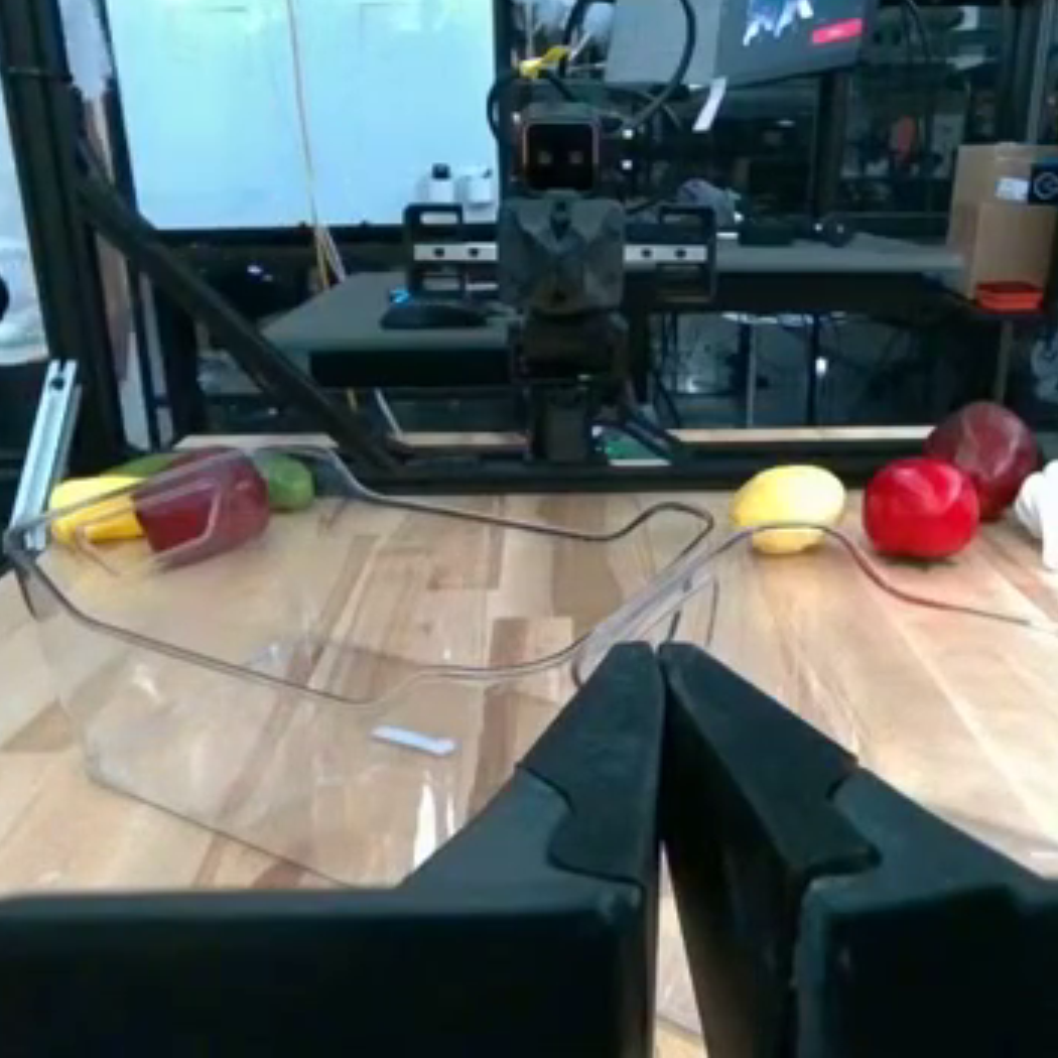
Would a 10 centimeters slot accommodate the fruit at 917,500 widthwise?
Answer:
Yes.
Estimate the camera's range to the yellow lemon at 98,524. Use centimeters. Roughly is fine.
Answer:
I'd estimate 65 centimeters.
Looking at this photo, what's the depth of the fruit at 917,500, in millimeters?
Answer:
609 millimeters, roughly.
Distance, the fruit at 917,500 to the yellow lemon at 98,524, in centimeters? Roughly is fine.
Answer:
roughly 53 centimeters
